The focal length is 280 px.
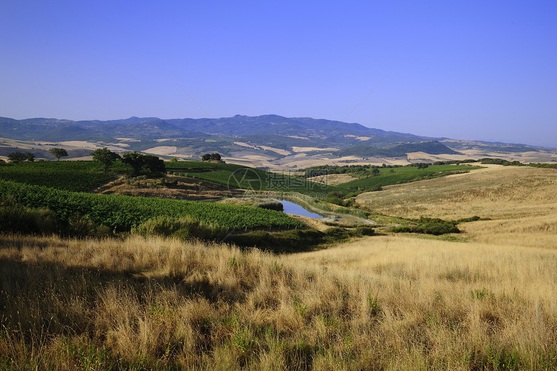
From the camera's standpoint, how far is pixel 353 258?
1345 cm

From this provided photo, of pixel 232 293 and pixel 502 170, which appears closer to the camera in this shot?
pixel 232 293

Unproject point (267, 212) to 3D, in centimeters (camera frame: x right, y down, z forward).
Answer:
(-139, 350, 3625)

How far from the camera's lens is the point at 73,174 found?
5028 cm

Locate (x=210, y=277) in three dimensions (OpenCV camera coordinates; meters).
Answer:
(-1.44, 1.93, 5.85)

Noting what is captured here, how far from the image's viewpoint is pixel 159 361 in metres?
3.21

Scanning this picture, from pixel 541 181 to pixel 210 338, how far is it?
67.9 m

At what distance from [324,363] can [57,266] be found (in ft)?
18.1

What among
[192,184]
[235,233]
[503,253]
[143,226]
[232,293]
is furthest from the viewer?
[192,184]

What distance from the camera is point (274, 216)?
33.6m

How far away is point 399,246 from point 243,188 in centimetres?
5588

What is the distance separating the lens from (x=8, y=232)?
35.2 ft

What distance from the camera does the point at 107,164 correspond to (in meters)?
54.7

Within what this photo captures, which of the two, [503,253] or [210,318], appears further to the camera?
[503,253]

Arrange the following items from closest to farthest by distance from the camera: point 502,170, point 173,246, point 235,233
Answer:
point 173,246 → point 235,233 → point 502,170

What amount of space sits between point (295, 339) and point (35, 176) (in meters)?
54.7

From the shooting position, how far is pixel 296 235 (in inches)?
973

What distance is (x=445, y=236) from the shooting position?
2914 cm

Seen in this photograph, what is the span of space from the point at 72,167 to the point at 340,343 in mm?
71414

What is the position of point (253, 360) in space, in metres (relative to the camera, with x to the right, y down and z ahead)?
(-0.29, 2.06, 3.29)

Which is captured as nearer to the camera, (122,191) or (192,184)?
(122,191)

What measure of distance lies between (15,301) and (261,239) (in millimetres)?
17916

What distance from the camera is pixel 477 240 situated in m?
25.5
